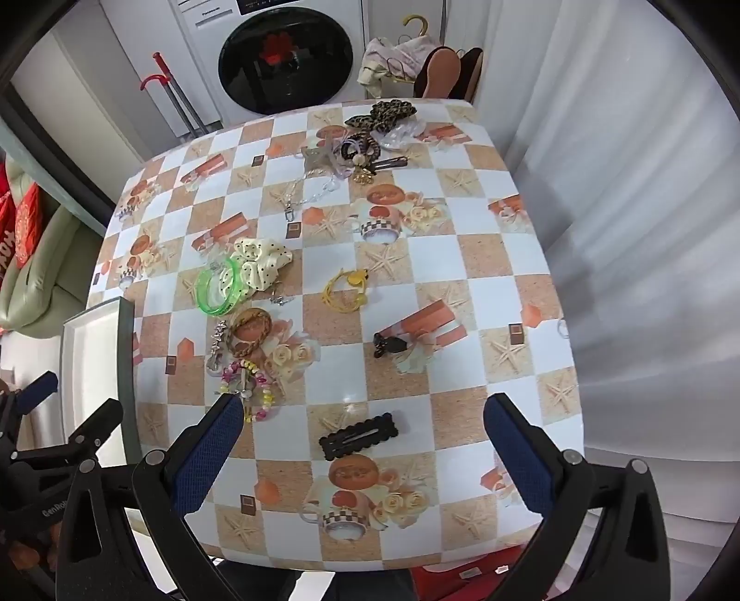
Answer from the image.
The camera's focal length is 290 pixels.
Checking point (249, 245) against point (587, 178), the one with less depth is point (249, 245).
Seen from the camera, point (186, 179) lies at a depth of 42.4 centimetres.
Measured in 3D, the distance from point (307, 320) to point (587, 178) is 56.8 centimetres.
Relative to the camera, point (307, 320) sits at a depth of 33.0 centimetres.
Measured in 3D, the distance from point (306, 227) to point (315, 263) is 5.9 centimetres.
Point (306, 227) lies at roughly 36.9 centimetres from the camera.
